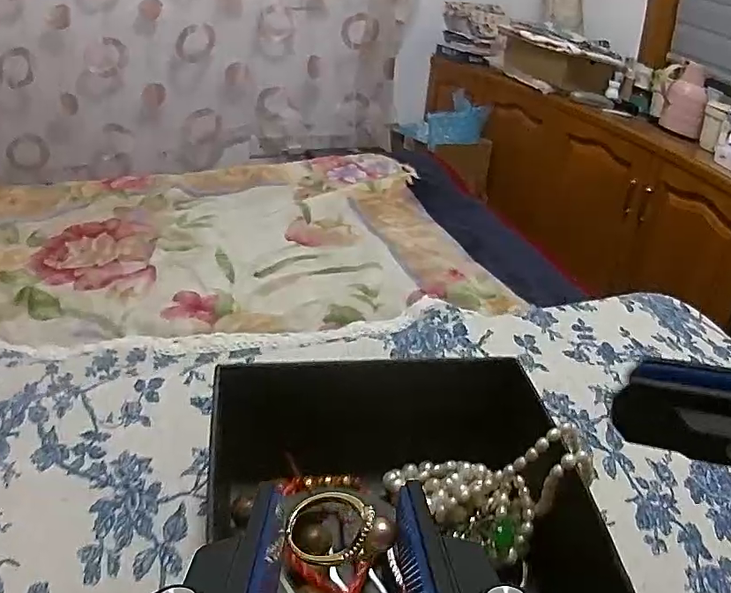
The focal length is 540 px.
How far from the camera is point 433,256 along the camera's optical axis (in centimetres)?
103.2

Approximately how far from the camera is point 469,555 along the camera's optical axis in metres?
0.091

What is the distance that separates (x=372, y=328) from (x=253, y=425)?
56.8cm

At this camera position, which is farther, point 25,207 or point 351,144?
point 351,144

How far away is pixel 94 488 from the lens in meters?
0.210

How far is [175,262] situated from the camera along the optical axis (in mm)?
935

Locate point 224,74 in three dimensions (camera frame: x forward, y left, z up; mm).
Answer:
(1837, 505, 830)

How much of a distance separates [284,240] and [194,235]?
0.588ft

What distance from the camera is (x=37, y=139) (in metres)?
1.628

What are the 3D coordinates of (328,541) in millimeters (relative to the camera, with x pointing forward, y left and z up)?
(183, 13, -89)

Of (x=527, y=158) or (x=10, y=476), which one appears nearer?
(x=10, y=476)

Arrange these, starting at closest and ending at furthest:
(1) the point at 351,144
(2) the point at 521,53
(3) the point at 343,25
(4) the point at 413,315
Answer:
1. (4) the point at 413,315
2. (2) the point at 521,53
3. (3) the point at 343,25
4. (1) the point at 351,144

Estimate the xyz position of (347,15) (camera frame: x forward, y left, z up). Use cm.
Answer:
(187.8, 5.6, 108.1)

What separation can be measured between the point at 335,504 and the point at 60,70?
1.921 metres

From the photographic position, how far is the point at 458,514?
0.649ft

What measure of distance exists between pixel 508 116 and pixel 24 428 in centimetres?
185.5

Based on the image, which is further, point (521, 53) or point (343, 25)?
point (343, 25)

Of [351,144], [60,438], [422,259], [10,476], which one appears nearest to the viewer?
[10,476]

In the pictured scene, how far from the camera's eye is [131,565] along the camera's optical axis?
0.182 metres

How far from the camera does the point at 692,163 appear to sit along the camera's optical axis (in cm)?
120.0

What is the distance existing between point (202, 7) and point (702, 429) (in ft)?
6.553

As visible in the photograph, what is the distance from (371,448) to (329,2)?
6.538 feet

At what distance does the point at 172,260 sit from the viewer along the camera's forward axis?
940mm
